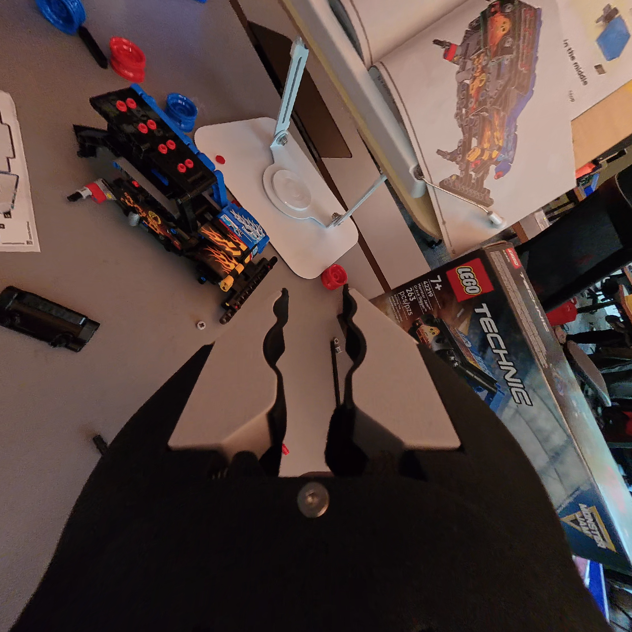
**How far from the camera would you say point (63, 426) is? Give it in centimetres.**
18.3 cm

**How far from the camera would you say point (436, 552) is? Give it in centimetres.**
4.3 cm

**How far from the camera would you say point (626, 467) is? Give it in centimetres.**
186.0 cm

